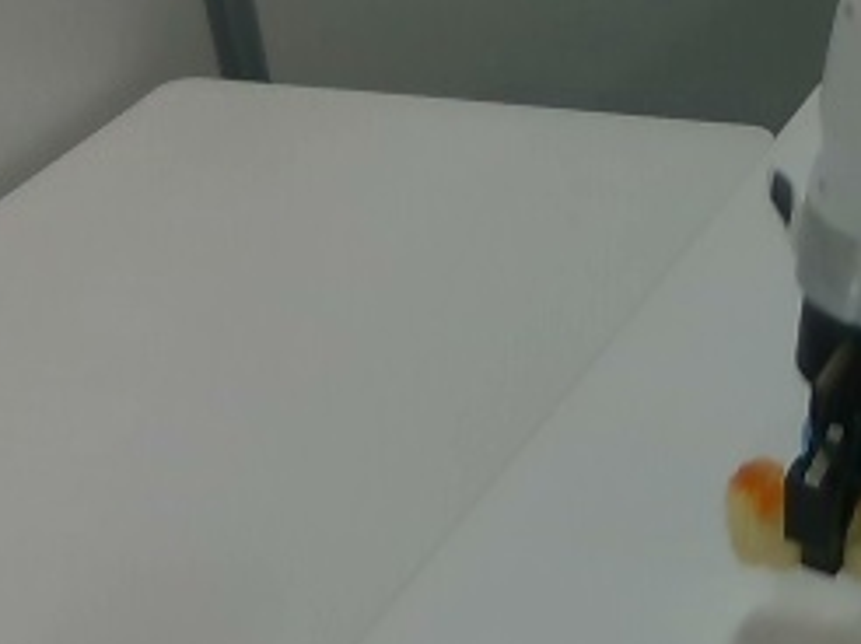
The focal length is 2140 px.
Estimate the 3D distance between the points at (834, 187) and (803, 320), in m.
0.091
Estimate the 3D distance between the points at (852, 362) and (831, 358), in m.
0.012
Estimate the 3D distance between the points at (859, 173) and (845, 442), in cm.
15.4
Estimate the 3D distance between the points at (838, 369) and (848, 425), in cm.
3.3
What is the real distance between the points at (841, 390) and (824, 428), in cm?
2.7
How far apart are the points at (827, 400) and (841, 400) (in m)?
0.008
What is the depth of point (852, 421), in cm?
108.0
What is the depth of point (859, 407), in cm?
107.3
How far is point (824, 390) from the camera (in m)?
1.076
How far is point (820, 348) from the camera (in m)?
1.063
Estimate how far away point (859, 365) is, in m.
1.057
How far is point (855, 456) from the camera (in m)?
1.106
